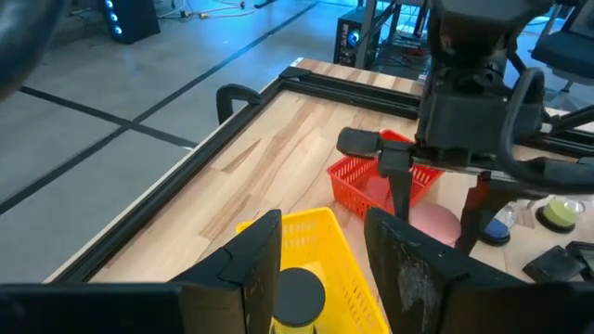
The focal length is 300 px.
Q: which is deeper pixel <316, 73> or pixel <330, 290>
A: That's pixel <316, 73>.
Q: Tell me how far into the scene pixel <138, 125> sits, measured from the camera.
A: It's roughly 2.1 m from the lens.
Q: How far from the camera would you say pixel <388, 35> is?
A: 2.6 m.
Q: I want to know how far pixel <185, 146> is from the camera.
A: I'd say 1.9 m.
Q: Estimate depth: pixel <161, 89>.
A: Around 2.5 m.
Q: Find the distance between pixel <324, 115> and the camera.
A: Looks like 0.6 m.
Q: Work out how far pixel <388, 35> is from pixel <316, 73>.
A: My estimate is 2.2 m.
